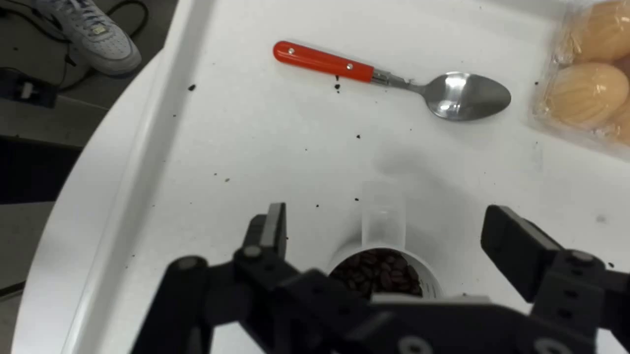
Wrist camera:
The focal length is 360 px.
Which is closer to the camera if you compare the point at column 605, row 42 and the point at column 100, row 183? point at column 605, row 42
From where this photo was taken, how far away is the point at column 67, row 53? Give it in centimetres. 108
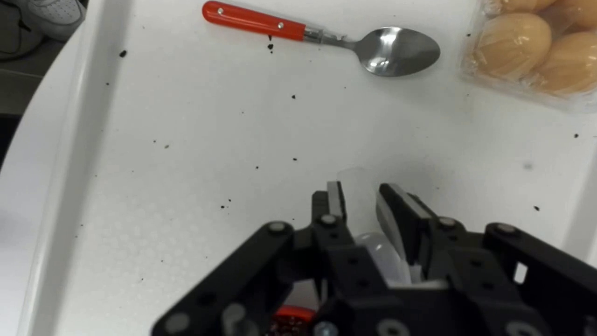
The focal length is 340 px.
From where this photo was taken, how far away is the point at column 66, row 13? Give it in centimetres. 70
